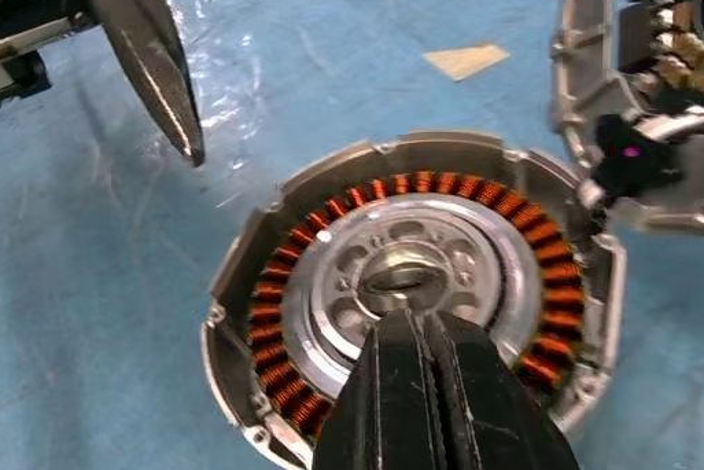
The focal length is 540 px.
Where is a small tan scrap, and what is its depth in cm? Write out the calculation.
Position in the image: (464, 61)
Opposite edges: (437, 67), (510, 56)
Apparent span = √((510 - 437)² + (67 - 56)²) = 74 px
Physical span ≈ 2.8 cm
Distance from the camera = focal length · physical span / apparent span = 540 · 2.8 / 74 = 20.4 cm
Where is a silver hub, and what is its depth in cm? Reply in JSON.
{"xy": [400, 274], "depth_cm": 12.7}
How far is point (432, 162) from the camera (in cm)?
13.7
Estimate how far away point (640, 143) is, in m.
0.100
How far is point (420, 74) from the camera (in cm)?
21.3
